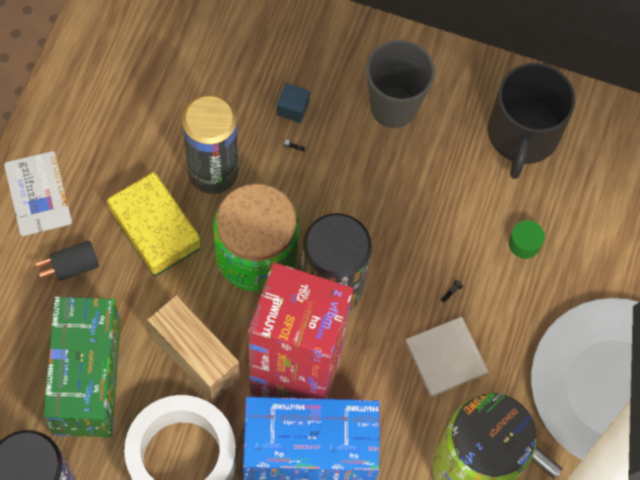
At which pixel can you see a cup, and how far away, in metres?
(398,80), 1.583 metres

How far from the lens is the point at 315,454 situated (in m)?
1.37

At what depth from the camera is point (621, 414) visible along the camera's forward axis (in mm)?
901

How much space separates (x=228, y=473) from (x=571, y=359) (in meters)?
0.37

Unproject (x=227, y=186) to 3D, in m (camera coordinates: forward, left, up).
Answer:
(1.537, 0.097, 0.056)

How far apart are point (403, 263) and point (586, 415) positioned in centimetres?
24.1

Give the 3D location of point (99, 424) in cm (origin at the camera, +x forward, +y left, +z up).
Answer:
(140.0, 21.0, -17.5)

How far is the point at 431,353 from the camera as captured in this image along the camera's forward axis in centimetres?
148.4

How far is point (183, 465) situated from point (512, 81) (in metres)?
0.52

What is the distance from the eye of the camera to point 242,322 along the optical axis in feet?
4.91

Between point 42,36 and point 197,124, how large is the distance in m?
1.11

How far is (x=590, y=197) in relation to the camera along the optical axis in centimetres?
156.3

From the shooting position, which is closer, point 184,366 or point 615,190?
point 184,366

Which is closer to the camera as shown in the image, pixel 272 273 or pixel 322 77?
pixel 272 273

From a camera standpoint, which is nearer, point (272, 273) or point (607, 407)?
point (272, 273)

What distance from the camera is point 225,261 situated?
1.46 metres

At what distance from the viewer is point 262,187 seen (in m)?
1.45

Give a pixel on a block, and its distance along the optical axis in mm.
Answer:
(194, 348), 1424 mm

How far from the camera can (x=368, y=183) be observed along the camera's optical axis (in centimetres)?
155.9
